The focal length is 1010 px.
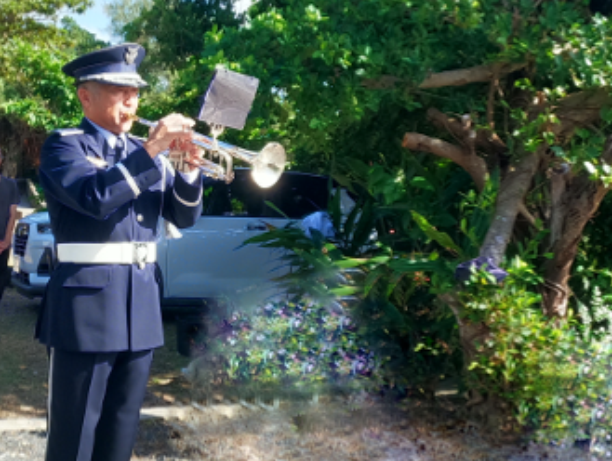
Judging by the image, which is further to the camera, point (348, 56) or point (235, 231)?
point (235, 231)

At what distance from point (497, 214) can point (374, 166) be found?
3.08ft

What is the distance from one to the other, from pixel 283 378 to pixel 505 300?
1.35m

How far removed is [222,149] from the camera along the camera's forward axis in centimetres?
416

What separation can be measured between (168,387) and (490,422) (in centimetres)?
233

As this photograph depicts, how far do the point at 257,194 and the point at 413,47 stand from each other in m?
3.80

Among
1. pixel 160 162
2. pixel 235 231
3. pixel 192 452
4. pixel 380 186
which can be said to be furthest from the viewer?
pixel 235 231

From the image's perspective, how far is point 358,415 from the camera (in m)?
6.21

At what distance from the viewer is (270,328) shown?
20.2 feet

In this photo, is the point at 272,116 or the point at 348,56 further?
the point at 272,116

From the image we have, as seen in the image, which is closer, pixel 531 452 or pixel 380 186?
pixel 531 452

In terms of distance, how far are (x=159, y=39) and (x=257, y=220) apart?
6.92ft

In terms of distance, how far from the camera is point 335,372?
6.20 meters

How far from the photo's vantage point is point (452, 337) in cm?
654

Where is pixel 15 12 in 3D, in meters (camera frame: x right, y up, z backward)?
(-9.05, 6.87, -30.63)

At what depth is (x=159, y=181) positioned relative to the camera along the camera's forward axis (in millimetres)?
4063

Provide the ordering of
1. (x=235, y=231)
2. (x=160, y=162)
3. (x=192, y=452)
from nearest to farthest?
(x=160, y=162) → (x=192, y=452) → (x=235, y=231)

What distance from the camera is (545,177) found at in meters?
6.59

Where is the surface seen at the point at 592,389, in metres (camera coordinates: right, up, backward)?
(1.46, -0.82, -5.61)

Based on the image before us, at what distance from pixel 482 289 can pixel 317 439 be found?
1254mm

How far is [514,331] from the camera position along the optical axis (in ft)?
18.8

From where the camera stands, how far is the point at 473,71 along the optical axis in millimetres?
6138

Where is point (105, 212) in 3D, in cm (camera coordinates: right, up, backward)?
(-81, 7, -401)
